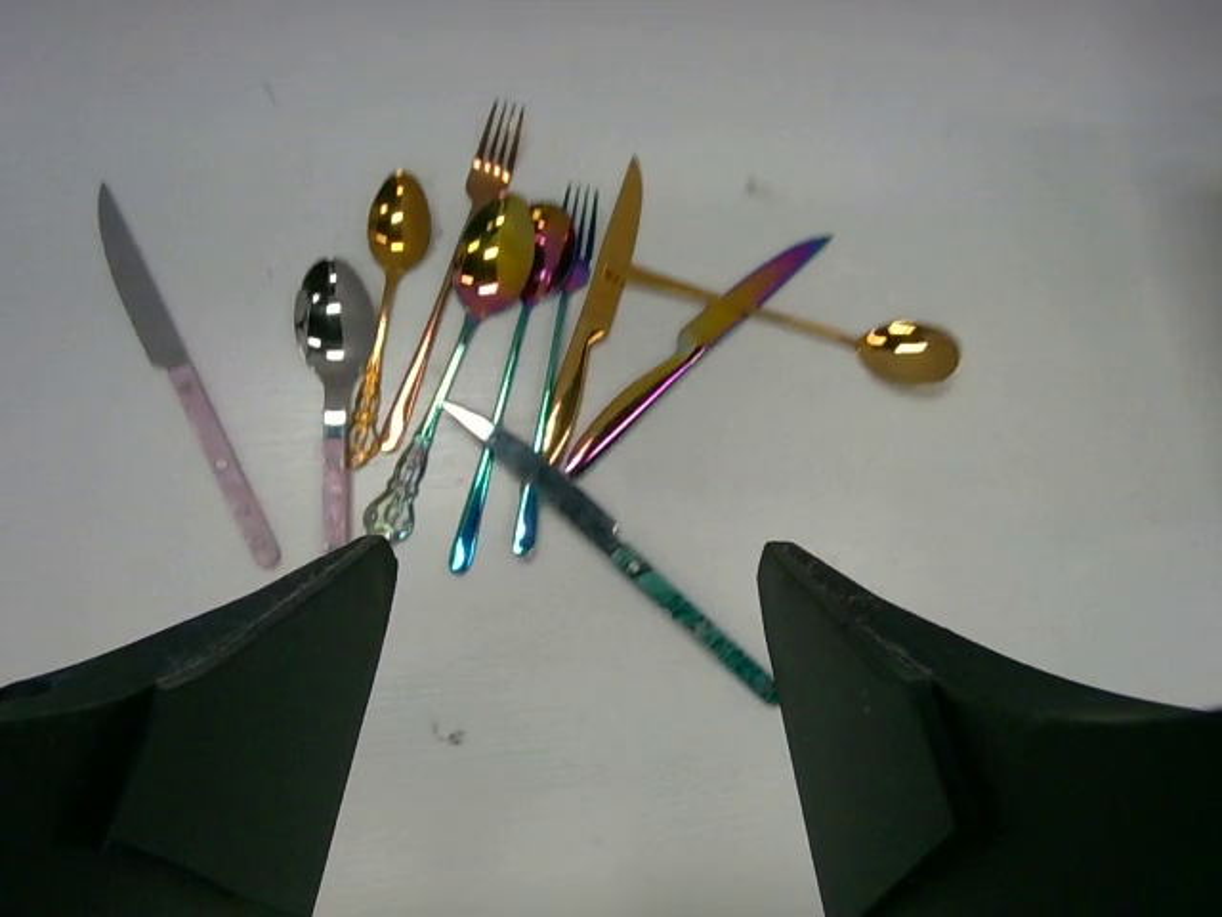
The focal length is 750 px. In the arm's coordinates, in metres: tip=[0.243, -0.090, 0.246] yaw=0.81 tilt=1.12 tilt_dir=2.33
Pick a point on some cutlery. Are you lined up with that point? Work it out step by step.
Cutlery: at (134, 281)
Going straight down, the gripper lands at: (540, 609)
Offset right in the image ≈ -0.224 m
Offset up in the image ≈ 0.170 m
Image right, in the arm's axes = (cos(yaw), sin(yaw)) = (cos(0.81), sin(0.81)) = (0.689, 0.724)
Image up, in the arm's axes = (-sin(yaw), cos(yaw)) = (-0.724, 0.689)
Move = offset right × image right + offset up × image up = -0.224 × (0.689, 0.724) + 0.170 × (-0.724, 0.689) = (-0.277, -0.045) m
Goal = tip + move = (0.243, -0.090) + (-0.277, -0.045) = (-0.034, -0.135) m
Length of the move = √((-0.277)² + (-0.045)²) = 0.281 m
Lined up (within 0.02 m)? 0.281 ≥ 0.02, so no
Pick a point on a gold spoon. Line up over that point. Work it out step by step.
Gold spoon: at (401, 220)
Going straight down, the gripper lands at: (540, 609)
Offset right in the image ≈ -0.083 m
Offset up in the image ≈ 0.206 m
Image right, in the arm's axes = (cos(yaw), sin(yaw)) = (cos(0.81), sin(0.81)) = (0.689, 0.724)
Image up, in the arm's axes = (-sin(yaw), cos(yaw)) = (-0.724, 0.689)
Move = offset right × image right + offset up × image up = -0.083 × (0.689, 0.724) + 0.206 × (-0.724, 0.689) = (-0.206, 0.082) m
Goal = tip + move = (0.243, -0.090) + (-0.206, 0.082) = (0.037, -0.008) m
Length of the move = √((-0.206)² + 0.082²) = 0.222 m
Lined up before the move (within 0.02 m)? 0.222 ≥ 0.02, so no
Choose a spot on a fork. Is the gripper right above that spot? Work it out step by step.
Fork: at (489, 172)
Going straight down, the gripper lands at: (540, 609)
Offset right in the image ≈ -0.037 m
Offset up in the image ≈ 0.249 m
Image right, in the arm's axes = (cos(yaw), sin(yaw)) = (cos(0.81), sin(0.81)) = (0.689, 0.724)
Image up, in the arm's axes = (-sin(yaw), cos(yaw)) = (-0.724, 0.689)
Move = offset right × image right + offset up × image up = -0.037 × (0.689, 0.724) + 0.249 × (-0.724, 0.689) = (-0.206, 0.145) m
Goal = tip + move = (0.243, -0.090) + (-0.206, 0.145) = (0.037, 0.055) m
Length of the move = √((-0.206)² + 0.145²) = 0.252 m
Lined up (within 0.02 m)? 0.252 ≥ 0.02, so no
